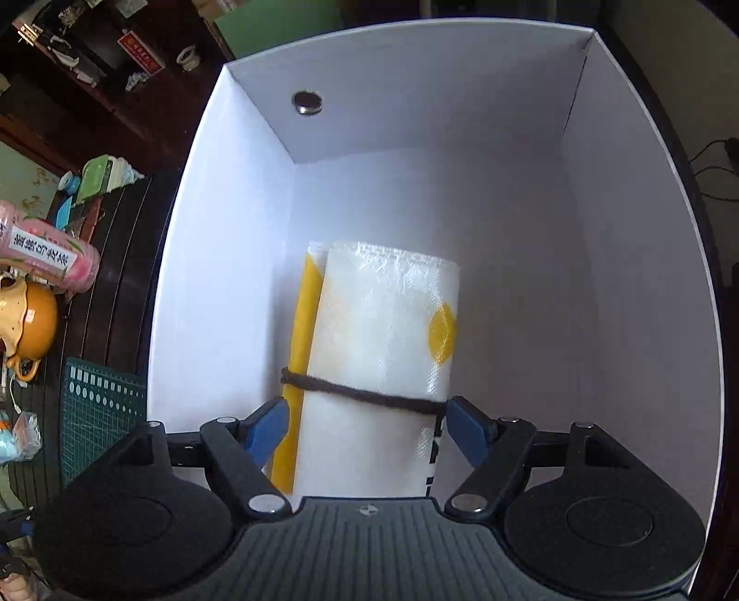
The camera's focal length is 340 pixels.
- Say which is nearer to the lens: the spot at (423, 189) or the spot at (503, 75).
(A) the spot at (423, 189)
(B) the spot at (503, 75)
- (B)
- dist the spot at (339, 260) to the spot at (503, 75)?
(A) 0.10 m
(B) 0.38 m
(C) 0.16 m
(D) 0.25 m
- (C)
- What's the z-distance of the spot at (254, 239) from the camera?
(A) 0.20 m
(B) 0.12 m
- (A)
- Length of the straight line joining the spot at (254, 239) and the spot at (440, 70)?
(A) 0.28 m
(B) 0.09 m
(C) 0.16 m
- (C)
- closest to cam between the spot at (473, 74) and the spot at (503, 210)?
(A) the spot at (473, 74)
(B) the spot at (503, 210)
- (A)
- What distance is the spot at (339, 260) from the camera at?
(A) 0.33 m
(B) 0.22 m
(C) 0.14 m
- (C)
